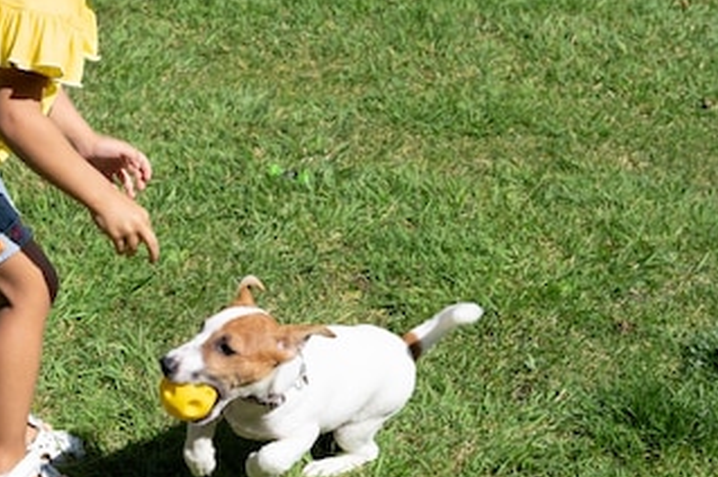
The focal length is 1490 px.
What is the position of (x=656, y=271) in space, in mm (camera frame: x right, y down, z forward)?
(852, 92, 4351)

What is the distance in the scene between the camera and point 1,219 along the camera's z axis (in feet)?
9.48

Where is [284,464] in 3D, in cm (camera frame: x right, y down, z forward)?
(-15, 45, 300)

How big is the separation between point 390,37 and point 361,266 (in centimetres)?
187

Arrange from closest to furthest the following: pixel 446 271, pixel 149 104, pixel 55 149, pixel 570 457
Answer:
1. pixel 55 149
2. pixel 570 457
3. pixel 446 271
4. pixel 149 104

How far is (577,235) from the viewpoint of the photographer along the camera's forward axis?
177 inches

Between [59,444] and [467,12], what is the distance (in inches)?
133

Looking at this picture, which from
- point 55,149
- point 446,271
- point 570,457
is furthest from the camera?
point 446,271

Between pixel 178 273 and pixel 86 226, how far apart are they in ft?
1.22

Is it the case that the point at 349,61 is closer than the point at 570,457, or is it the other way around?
the point at 570,457

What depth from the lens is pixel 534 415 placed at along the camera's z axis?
11.9 ft

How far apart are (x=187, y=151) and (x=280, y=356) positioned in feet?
6.60

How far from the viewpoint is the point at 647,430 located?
11.7 ft

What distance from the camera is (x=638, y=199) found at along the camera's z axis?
15.5ft

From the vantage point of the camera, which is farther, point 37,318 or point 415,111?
point 415,111

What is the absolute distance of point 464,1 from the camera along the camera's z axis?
6281 millimetres

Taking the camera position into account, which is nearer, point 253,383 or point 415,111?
point 253,383

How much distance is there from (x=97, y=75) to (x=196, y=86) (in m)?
0.36

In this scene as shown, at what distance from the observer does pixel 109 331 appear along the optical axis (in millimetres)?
3806

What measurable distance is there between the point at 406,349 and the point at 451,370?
45cm

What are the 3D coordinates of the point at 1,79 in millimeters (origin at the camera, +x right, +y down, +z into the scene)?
(-650, -287, 2656)

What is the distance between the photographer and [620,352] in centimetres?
392

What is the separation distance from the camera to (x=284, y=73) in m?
5.55
